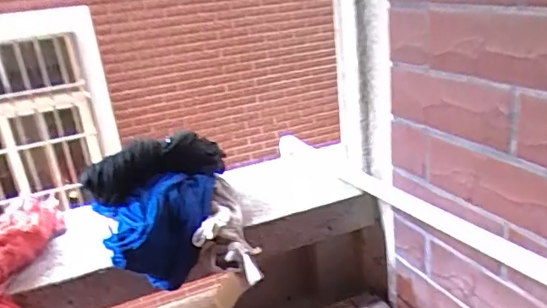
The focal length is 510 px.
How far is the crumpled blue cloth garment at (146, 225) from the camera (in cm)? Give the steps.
Edge pixels: (91, 206), (210, 206)
True size ~ 14.1 cm
Size in pixels = 210 - 91 = 119 px
Depth = focal length * true size / size in pixels = 510 * 14.1 / 119 = 60.4 cm
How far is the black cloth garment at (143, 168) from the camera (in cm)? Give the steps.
Edge pixels: (82, 188), (218, 145)
True size ~ 17.5 cm
Size in pixels = sqrt((218 - 82)**2 + (188 - 145)**2) = 143 px
Depth = focal length * true size / size in pixels = 510 * 17.5 / 143 = 62.4 cm
